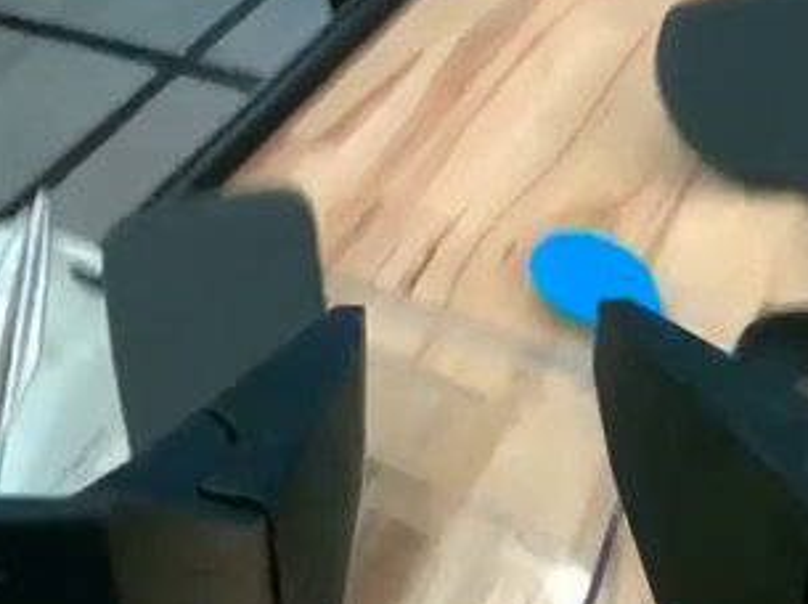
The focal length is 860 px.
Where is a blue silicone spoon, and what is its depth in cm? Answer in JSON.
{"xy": [584, 268], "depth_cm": 38.3}
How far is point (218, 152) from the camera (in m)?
0.508
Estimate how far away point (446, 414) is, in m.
0.362
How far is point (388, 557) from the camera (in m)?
0.323
